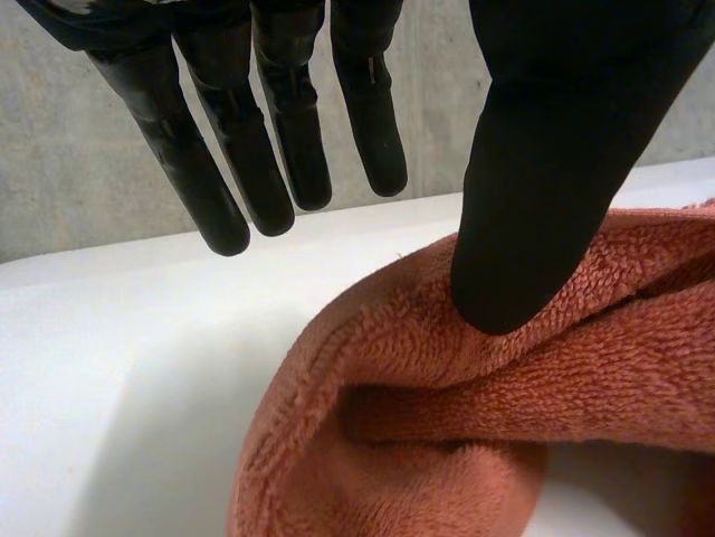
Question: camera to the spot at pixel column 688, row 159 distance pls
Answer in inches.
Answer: 30.5 in

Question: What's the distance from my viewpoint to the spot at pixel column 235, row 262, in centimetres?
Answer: 42.2 cm

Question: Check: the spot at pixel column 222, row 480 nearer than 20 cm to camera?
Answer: Yep

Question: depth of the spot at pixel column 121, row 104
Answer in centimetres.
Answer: 52.0 cm

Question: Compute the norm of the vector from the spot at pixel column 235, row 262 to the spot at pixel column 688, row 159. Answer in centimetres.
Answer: 81.3 cm

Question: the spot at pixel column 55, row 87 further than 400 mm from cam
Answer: Yep

